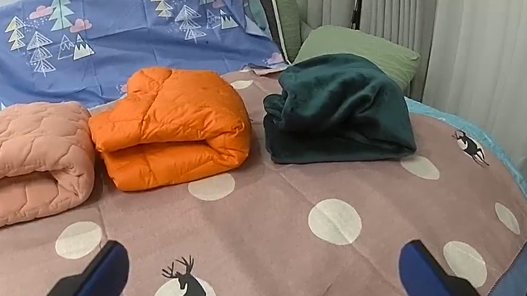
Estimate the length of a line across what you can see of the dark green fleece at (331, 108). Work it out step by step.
Real span ≈ 22.6 cm
Edge pixels: (265, 111), (406, 105)
Span in pixels = √((406 - 265)² + (111 - 105)²) = 141 px
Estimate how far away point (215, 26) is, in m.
1.31
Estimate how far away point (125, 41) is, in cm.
115.1
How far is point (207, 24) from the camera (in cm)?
129.6
